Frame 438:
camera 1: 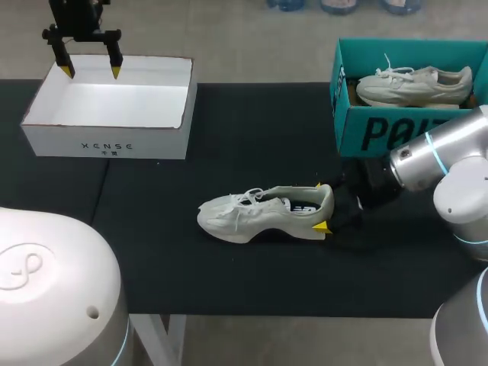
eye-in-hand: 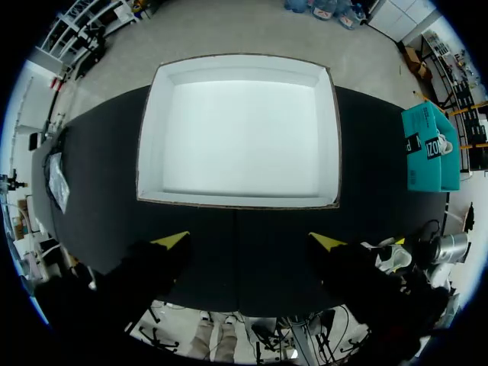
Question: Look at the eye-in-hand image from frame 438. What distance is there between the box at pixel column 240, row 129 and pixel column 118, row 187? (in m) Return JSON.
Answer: {"result_m": 0.387}

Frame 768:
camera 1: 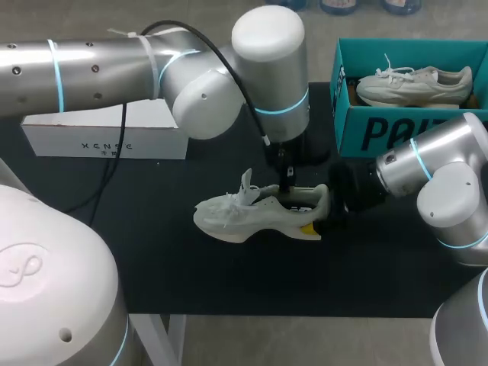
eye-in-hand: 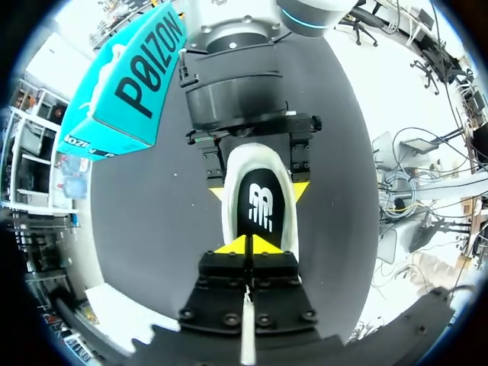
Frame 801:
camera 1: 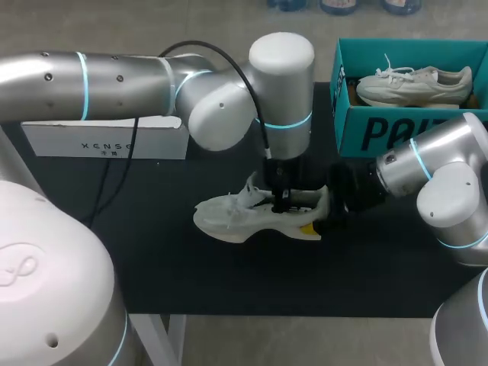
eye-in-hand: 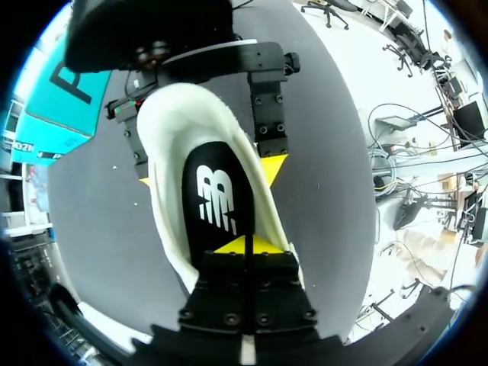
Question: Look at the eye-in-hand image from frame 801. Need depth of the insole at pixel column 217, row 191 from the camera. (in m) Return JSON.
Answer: {"result_m": 0.121}

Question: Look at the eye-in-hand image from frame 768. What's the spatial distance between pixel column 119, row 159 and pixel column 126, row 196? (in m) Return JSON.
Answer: {"result_m": 0.097}

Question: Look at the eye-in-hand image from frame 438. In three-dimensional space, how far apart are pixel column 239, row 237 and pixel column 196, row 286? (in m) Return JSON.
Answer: {"result_m": 0.203}

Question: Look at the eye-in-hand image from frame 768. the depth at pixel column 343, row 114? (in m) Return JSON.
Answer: {"result_m": 0.234}

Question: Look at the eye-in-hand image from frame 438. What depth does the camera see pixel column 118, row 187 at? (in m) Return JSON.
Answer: {"result_m": 0.361}

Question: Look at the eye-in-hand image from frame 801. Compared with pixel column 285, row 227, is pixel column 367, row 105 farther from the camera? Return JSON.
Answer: {"result": true}

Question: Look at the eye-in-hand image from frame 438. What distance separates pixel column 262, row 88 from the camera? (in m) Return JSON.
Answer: {"result_m": 0.344}

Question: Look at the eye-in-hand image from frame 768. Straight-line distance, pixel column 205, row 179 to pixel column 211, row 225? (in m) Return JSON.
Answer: {"result_m": 0.075}

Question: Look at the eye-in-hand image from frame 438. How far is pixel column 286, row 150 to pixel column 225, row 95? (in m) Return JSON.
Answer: {"result_m": 0.195}

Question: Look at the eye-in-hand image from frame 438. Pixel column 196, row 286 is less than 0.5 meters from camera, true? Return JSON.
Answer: {"result": true}

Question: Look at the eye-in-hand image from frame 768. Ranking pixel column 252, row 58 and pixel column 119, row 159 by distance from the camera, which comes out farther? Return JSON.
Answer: {"result": "pixel column 119, row 159"}

